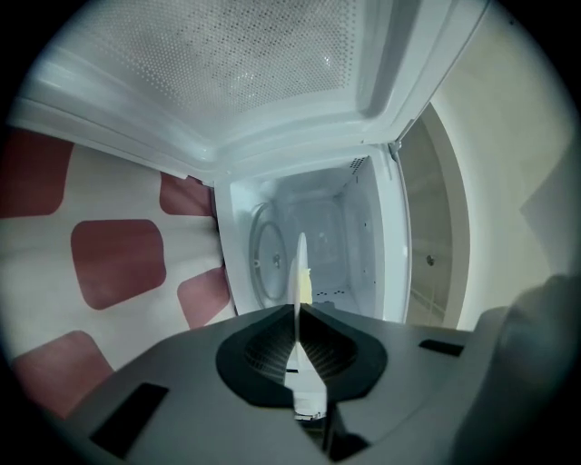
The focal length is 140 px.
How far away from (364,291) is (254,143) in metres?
0.33

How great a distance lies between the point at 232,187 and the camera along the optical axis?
6.64 inches

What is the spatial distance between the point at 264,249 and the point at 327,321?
7.09 inches

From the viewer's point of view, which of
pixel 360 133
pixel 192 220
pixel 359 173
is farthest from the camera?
pixel 359 173

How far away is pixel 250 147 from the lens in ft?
0.36

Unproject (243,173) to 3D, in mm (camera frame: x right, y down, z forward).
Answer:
(-59, -76, 152)

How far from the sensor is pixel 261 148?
0.374 feet

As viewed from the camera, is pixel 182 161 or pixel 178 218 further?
pixel 178 218

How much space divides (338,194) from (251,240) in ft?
0.88

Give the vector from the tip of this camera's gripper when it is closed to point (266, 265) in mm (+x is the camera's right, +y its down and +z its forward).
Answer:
(-54, -2, 128)

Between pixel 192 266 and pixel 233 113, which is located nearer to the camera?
pixel 233 113

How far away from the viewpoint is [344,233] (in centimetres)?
38.4

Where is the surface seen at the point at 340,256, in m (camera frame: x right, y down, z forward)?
(0.144, 0.059, 0.393)

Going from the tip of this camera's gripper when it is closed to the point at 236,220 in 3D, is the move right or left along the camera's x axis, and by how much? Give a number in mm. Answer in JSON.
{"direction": "left", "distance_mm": 82}

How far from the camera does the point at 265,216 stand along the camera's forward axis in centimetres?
25.5

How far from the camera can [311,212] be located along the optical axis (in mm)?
397

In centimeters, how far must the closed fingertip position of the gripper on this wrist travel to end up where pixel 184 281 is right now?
13.2

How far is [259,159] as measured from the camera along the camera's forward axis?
130mm

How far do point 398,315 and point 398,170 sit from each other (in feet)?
0.60

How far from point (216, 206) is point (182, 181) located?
54 millimetres

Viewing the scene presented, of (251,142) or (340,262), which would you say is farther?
(340,262)

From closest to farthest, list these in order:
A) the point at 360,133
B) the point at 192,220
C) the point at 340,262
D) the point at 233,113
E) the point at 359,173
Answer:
the point at 233,113
the point at 360,133
the point at 192,220
the point at 359,173
the point at 340,262

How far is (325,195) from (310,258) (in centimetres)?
18.9

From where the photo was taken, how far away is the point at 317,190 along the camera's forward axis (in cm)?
34.1

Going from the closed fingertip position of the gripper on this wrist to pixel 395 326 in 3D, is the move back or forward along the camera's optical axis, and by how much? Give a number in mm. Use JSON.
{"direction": "back", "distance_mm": 55}

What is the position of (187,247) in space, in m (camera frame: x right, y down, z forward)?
(-0.125, 0.013, 0.141)

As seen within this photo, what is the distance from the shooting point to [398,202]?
5.14 inches
